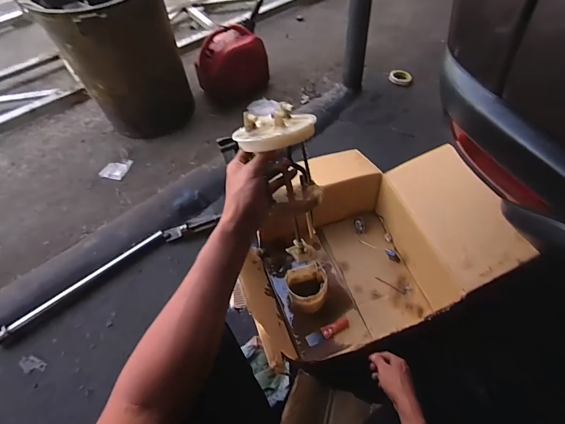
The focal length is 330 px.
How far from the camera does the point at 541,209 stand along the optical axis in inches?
17.27

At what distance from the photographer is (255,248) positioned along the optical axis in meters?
1.08

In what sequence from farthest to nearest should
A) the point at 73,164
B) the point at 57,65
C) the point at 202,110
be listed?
the point at 57,65 → the point at 202,110 → the point at 73,164

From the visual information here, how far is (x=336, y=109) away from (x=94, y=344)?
1.24 metres

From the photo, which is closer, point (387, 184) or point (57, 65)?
point (387, 184)

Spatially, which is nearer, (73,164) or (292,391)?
(292,391)

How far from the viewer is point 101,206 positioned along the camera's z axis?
127.5 cm

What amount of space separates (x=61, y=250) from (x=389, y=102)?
1.37 meters

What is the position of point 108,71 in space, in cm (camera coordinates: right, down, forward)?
(-59.8, -48.4, 116.1)

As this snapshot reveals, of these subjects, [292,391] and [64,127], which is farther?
[64,127]

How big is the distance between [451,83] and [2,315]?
132.9 centimetres

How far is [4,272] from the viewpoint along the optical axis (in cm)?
115.0

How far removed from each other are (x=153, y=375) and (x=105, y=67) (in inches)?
44.00

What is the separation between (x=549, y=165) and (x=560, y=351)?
0.36 metres

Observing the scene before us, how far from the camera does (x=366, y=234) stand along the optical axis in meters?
1.10

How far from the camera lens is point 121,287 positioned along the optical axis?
1078 millimetres

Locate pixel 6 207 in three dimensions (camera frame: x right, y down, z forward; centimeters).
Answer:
(-103.0, -1.8, 128.1)

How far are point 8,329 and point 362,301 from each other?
3.385ft

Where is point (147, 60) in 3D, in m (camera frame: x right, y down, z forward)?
(-0.492, -0.555, 1.227)

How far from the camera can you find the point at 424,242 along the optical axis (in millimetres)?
880

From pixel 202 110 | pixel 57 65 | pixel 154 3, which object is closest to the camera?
pixel 154 3

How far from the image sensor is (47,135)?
4.987 feet

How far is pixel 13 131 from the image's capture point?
60.62 inches
